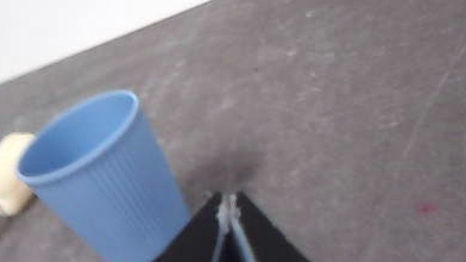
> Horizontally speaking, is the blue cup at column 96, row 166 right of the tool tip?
No
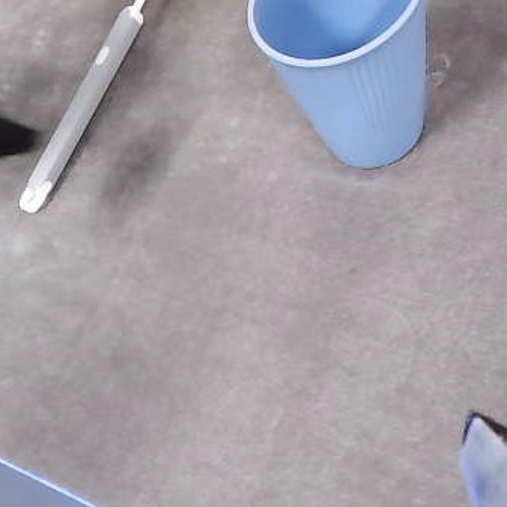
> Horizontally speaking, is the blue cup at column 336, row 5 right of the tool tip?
Yes
